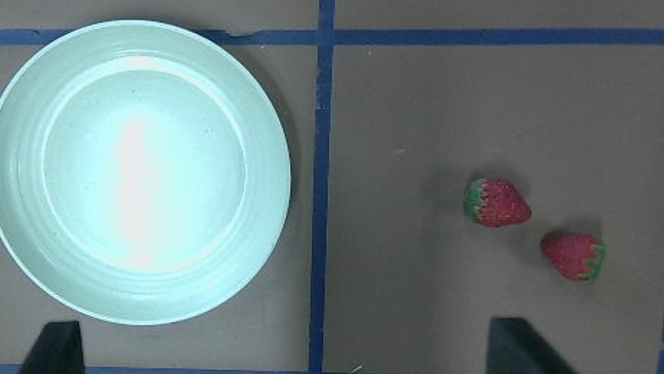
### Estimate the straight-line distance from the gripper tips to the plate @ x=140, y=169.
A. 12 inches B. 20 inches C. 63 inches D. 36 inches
A. 12 inches

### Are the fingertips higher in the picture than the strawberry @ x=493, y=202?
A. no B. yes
A. no

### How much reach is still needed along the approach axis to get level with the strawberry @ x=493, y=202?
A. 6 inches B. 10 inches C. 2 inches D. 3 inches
B. 10 inches

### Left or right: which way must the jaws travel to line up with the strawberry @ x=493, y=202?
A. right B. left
A. right

